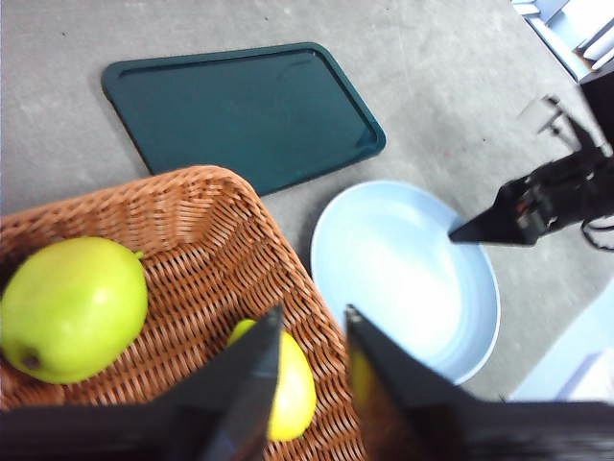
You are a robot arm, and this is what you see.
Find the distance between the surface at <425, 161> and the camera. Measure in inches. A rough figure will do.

Somewhere near 21 in.

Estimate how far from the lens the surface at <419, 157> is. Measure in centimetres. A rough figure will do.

About 53 cm from the camera.

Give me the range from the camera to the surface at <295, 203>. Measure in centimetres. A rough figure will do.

The camera is 42 cm from the surface at <295, 203>.

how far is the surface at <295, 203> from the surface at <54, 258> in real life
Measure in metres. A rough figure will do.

About 0.22 m apart.

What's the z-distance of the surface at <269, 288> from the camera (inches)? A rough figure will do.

Maybe 13 in.

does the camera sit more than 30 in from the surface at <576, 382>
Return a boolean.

False

